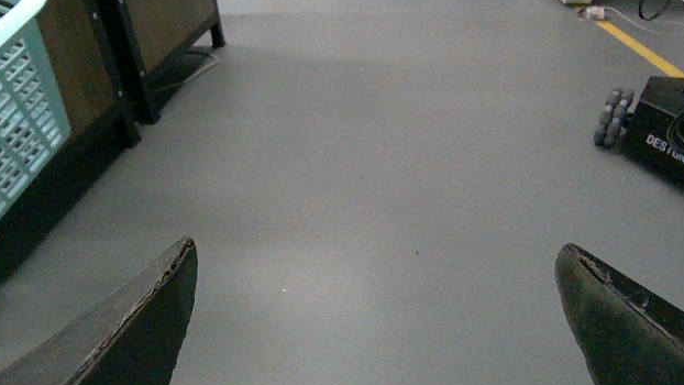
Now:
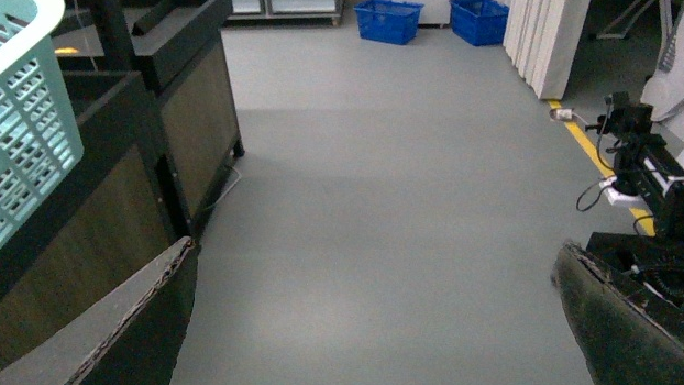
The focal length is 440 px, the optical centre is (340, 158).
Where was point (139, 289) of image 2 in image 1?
on the gripper
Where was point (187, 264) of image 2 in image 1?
on the gripper
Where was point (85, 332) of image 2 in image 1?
on the gripper
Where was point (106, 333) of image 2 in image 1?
on the gripper
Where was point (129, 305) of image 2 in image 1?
on the gripper
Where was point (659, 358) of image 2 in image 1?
on the gripper
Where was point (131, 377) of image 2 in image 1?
on the gripper
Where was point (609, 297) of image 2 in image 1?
on the gripper
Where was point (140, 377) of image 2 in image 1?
on the gripper
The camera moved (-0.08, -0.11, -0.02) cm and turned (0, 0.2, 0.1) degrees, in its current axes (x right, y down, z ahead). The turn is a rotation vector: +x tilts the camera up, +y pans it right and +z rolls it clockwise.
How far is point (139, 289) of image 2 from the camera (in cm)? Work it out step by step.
Same point in image 1: it moves with the camera, so can't triangulate
Depth by eye ≈ 7.9 cm
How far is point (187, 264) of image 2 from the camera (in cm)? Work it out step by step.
Same point in image 1: it moves with the camera, so can't triangulate
Depth by eye ≈ 9.3 cm
